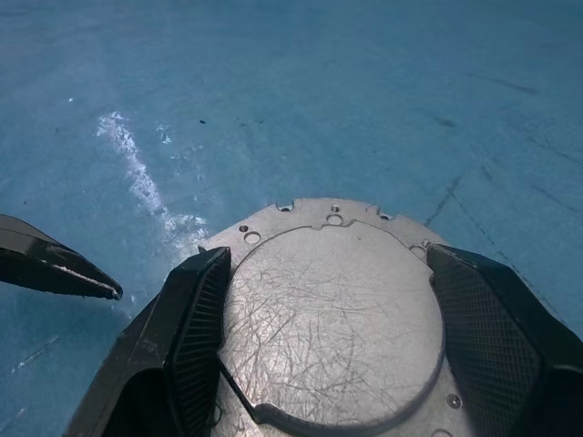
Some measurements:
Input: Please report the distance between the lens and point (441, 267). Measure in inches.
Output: The depth is 3.8in.
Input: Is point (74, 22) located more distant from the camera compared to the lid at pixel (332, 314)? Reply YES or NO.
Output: YES.
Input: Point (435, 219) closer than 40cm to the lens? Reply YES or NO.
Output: YES.
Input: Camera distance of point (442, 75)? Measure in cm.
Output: Roughly 24.2cm.
